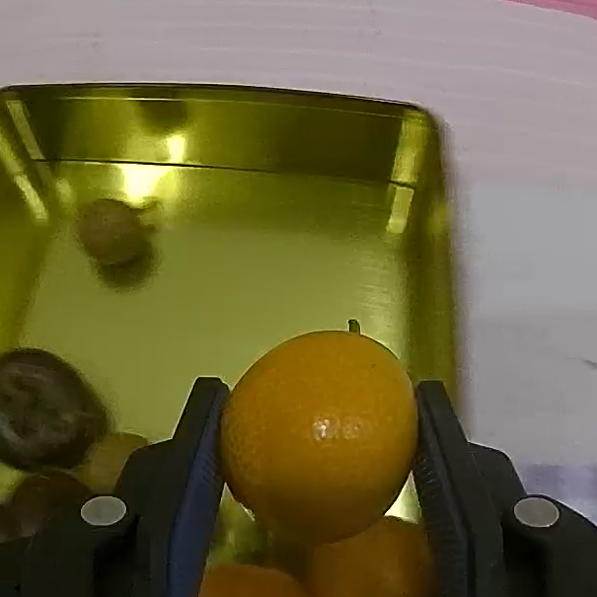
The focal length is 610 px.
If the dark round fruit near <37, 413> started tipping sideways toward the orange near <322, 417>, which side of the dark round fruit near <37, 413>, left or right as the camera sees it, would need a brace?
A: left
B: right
B
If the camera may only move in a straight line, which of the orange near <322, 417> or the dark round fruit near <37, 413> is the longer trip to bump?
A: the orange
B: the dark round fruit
B
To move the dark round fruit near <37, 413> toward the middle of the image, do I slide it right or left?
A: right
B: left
A
